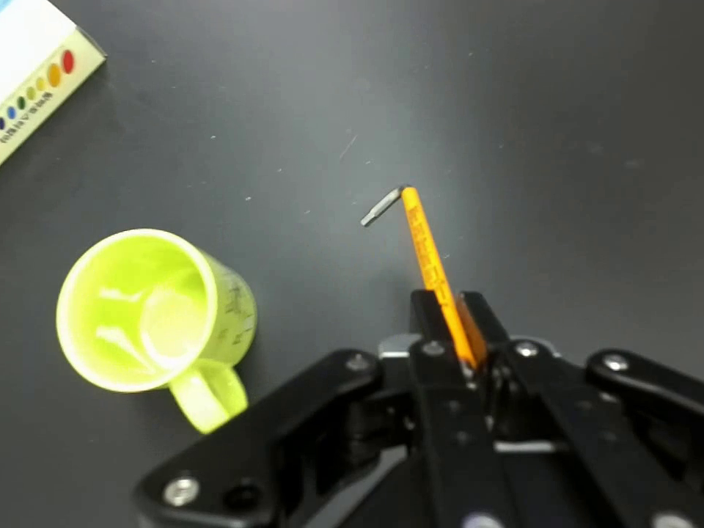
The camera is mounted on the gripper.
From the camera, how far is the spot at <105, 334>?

It's 32 centimeters away.

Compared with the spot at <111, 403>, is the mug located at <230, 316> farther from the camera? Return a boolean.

False

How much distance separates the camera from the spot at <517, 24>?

40 centimeters from the camera.

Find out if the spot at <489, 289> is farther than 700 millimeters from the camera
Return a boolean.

False

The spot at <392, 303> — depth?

Its depth is about 37 centimeters.

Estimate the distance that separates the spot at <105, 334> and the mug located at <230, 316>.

Around 8 centimeters.

